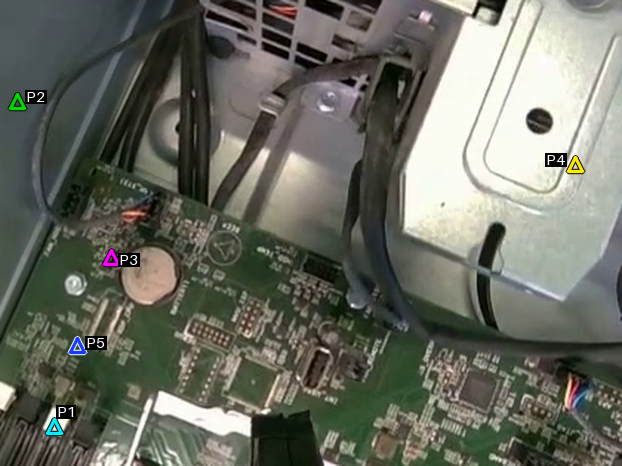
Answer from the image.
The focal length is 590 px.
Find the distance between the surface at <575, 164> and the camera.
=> Around 0.136 meters.
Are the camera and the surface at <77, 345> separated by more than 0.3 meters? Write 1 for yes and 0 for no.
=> 0
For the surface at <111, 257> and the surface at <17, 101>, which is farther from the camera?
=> The surface at <111, 257>.
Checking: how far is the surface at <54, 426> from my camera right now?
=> Around 0.185 meters.
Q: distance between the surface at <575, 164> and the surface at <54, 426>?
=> Around 0.169 meters.
